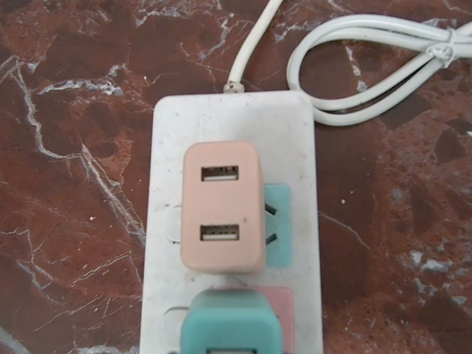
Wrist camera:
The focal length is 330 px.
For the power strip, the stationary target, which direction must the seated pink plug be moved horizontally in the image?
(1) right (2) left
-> 1
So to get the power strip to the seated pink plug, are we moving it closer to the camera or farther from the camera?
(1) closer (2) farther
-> 1
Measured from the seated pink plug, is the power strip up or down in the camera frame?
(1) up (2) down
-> 1
